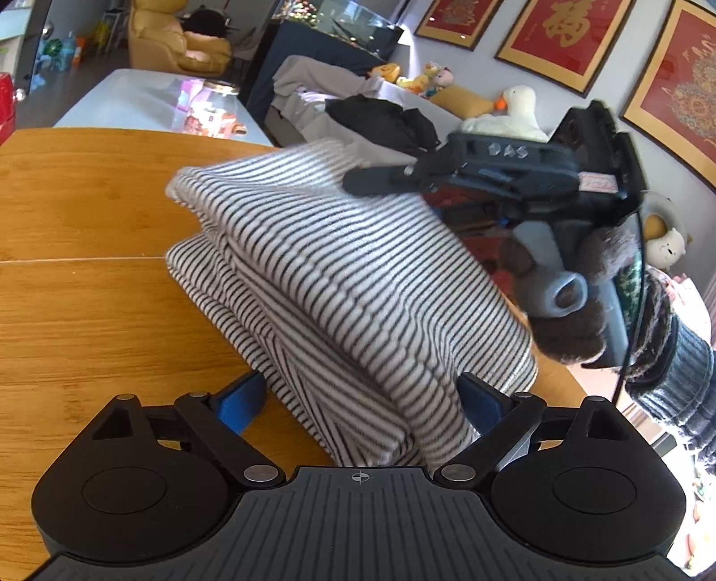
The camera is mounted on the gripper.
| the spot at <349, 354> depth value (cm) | 13 |
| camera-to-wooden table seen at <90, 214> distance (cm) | 18 |
